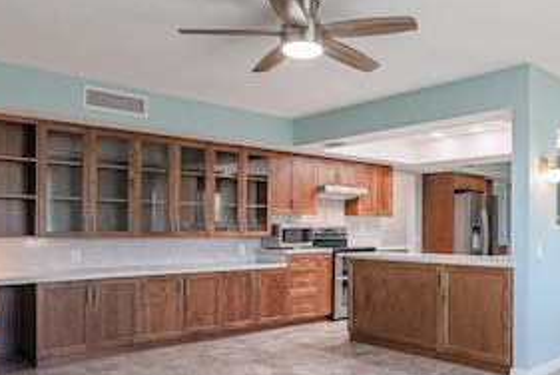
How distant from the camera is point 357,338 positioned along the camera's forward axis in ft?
18.1

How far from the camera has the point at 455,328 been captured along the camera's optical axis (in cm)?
445

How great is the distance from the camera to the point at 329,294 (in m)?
6.86

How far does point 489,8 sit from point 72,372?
422 centimetres

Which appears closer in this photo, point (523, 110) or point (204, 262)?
point (523, 110)

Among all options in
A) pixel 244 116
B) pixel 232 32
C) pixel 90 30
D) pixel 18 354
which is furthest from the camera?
pixel 244 116

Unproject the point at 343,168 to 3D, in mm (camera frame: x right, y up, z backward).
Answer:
(942, 245, -7420)

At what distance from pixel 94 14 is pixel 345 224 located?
16.4ft

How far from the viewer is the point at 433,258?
185 inches

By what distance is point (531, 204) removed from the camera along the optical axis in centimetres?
395

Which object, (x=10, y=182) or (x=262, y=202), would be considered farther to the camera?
(x=262, y=202)

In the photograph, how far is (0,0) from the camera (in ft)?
11.5

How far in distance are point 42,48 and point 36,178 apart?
139 cm

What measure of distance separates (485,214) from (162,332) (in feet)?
17.8

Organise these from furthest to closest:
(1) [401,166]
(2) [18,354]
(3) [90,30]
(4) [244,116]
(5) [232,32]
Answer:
(1) [401,166] → (4) [244,116] → (2) [18,354] → (3) [90,30] → (5) [232,32]

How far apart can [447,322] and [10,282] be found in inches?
146

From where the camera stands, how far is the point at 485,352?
4176 millimetres

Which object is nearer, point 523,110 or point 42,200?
point 523,110

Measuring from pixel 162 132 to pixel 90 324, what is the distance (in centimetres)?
200

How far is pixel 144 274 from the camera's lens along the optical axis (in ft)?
17.7

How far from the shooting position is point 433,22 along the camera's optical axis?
337 cm

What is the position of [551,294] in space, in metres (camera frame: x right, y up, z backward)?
(2.29, -0.90, -4.14)

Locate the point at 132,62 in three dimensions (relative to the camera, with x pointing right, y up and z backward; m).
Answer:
(-1.14, 0.98, -4.63)
